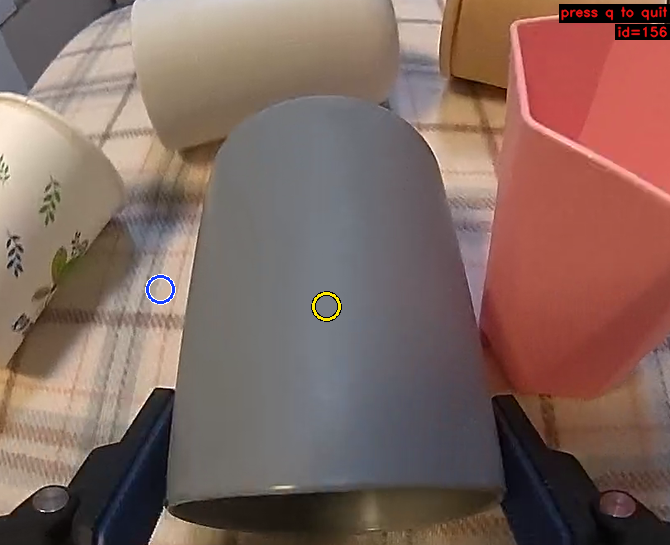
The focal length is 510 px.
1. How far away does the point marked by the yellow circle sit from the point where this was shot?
9.0 centimetres
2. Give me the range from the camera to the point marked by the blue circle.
17.9 centimetres
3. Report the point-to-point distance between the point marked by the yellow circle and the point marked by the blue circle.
10.8 centimetres
